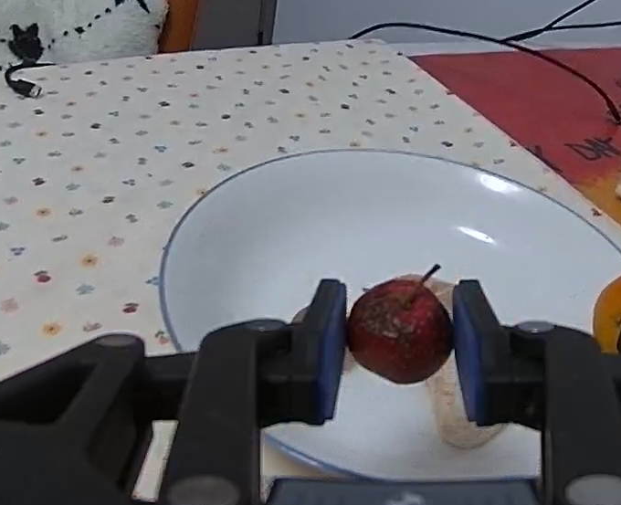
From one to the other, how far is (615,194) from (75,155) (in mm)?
344

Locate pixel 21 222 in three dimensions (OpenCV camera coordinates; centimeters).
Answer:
(-14.9, -1.1, 32.7)

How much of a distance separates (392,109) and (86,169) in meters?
0.226

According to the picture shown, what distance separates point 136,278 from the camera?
1.006 feet

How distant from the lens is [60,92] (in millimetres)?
448

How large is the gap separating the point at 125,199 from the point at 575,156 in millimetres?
309

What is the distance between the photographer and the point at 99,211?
34.4cm

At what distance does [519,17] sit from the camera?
1.048 metres

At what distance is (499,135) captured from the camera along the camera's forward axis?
1.483ft

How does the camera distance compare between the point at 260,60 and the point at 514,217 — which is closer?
the point at 514,217

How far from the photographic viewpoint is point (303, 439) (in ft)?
0.757

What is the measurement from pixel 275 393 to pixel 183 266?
16.6cm

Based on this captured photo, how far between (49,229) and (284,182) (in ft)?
0.401

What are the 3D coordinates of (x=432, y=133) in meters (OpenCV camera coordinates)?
(0.083, -0.081, 0.456)

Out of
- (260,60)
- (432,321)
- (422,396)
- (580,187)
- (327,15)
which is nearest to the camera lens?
(432,321)

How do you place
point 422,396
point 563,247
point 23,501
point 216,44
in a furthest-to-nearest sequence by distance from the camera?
1. point 216,44
2. point 563,247
3. point 422,396
4. point 23,501

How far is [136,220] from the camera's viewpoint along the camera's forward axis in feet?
1.118

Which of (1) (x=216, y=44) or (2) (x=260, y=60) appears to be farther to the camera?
(1) (x=216, y=44)

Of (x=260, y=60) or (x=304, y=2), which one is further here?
(x=304, y=2)

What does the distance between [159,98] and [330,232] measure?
19.8cm

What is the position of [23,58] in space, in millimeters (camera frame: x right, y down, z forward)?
(-350, -215, 738)

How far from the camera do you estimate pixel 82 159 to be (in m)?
0.381

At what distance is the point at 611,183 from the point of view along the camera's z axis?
43.0cm
